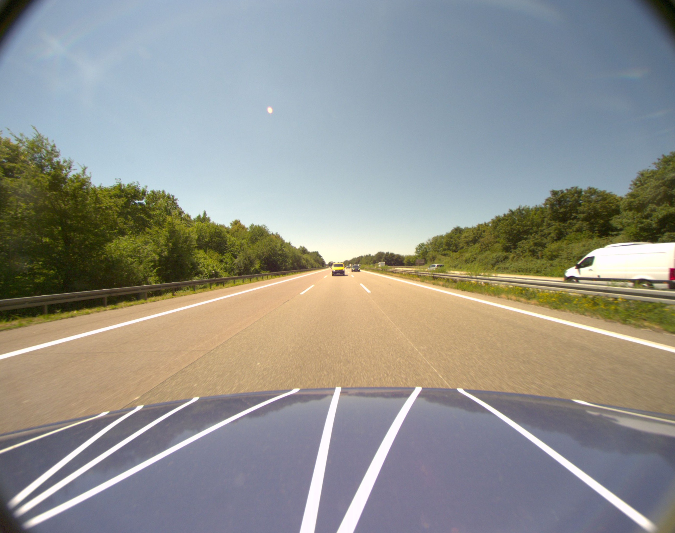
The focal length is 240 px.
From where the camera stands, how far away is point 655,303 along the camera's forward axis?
19.4 ft

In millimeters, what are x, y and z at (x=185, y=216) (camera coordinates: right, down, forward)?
(-20491, -6959, 31560)

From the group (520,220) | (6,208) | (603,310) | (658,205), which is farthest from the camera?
(520,220)

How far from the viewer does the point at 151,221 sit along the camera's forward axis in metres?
26.9

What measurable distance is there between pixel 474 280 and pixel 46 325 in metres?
18.3

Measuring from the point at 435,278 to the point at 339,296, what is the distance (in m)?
11.6

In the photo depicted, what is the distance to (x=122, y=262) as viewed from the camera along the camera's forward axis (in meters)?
14.3

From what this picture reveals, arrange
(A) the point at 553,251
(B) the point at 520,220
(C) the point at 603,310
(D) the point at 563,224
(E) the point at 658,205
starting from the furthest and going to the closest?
(B) the point at 520,220 > (D) the point at 563,224 > (A) the point at 553,251 > (E) the point at 658,205 > (C) the point at 603,310

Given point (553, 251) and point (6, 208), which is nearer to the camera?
point (6, 208)

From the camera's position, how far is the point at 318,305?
975cm

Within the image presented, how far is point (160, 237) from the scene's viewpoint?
783 inches

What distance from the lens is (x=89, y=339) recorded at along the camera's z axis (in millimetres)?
6006

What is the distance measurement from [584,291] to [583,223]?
41.0 metres

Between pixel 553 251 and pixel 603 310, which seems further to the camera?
pixel 553 251

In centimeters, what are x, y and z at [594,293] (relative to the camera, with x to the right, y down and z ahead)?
(778, 73, 721)

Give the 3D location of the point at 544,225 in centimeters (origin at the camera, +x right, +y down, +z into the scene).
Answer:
(3836, -818, 4412)

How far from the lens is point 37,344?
549cm

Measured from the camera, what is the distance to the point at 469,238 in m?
65.0

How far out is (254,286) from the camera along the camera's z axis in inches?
808

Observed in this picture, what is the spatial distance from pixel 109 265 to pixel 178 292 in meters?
4.04

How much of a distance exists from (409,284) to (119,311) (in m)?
16.7

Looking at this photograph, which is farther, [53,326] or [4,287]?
[4,287]

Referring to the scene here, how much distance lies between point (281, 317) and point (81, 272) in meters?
12.5
